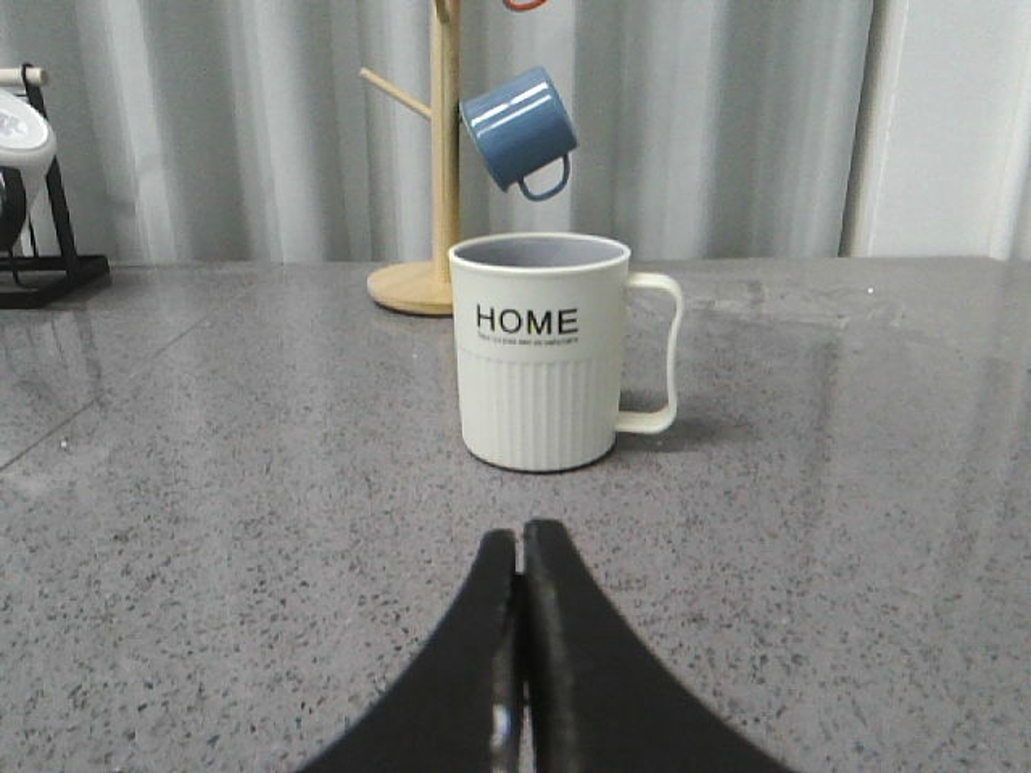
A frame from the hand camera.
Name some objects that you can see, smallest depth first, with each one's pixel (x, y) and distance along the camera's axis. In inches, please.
1. white mug: [540, 318]; 13.3 in
2. blue mug: [519, 126]; 22.6 in
3. wooden mug tree: [419, 287]; 24.8 in
4. black metal rack: [34, 281]; 27.1 in

